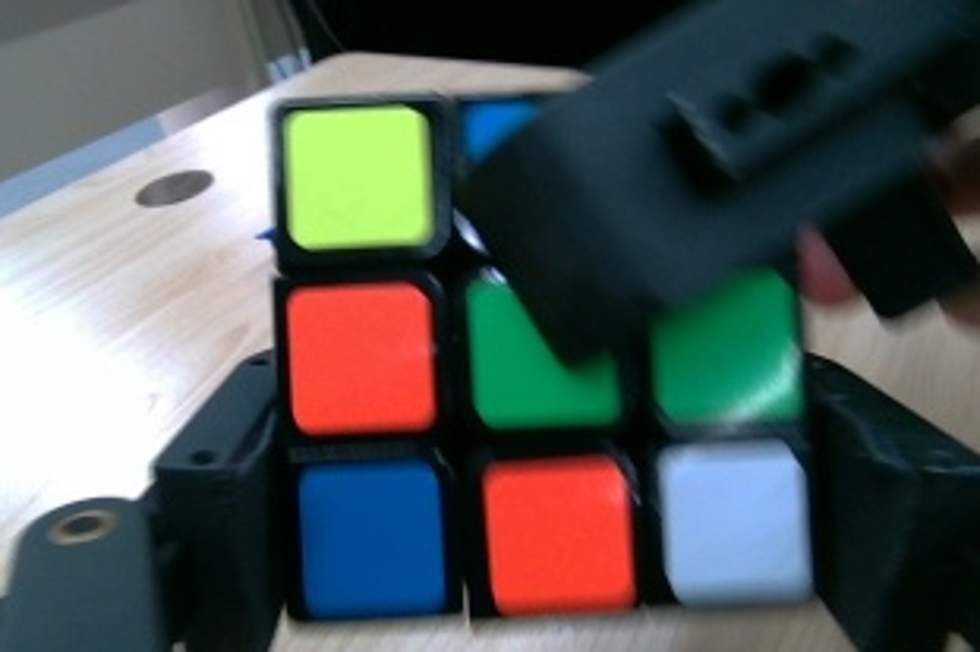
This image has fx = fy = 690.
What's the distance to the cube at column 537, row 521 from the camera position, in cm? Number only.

7.5

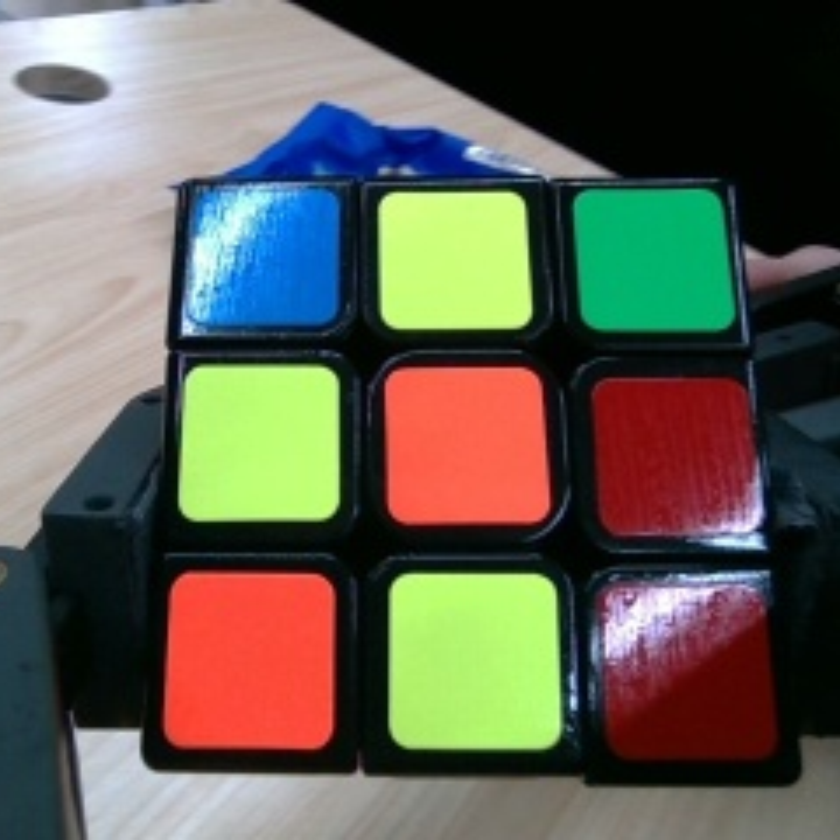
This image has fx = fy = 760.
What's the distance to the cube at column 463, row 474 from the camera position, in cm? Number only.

7.5

